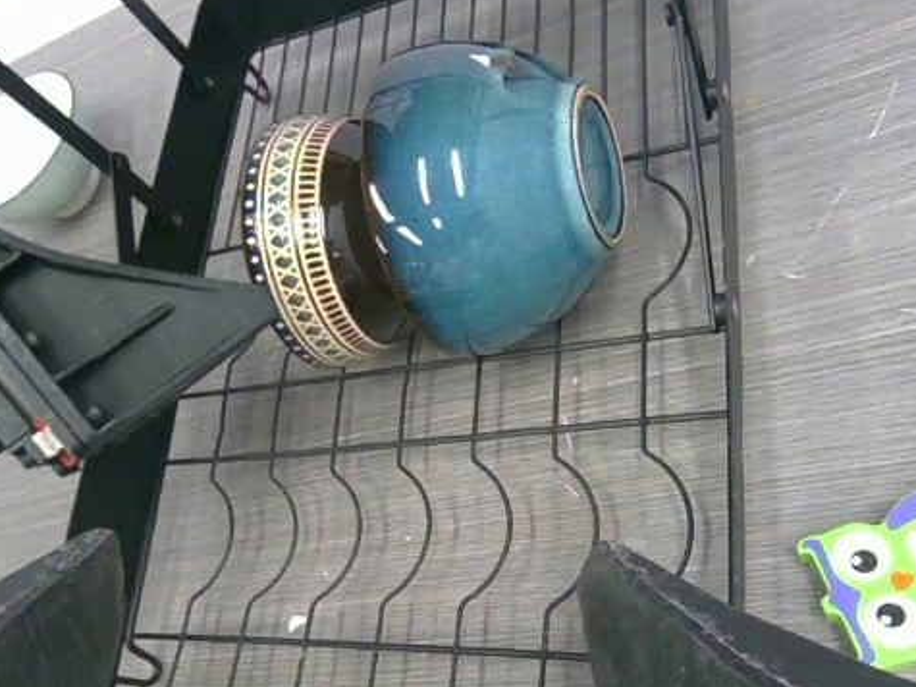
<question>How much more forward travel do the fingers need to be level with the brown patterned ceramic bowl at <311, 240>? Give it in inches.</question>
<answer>approximately 7.5 in</answer>
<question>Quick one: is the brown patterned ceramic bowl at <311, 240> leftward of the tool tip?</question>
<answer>yes</answer>
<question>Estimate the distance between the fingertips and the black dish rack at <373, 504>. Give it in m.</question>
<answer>approximately 0.244 m</answer>
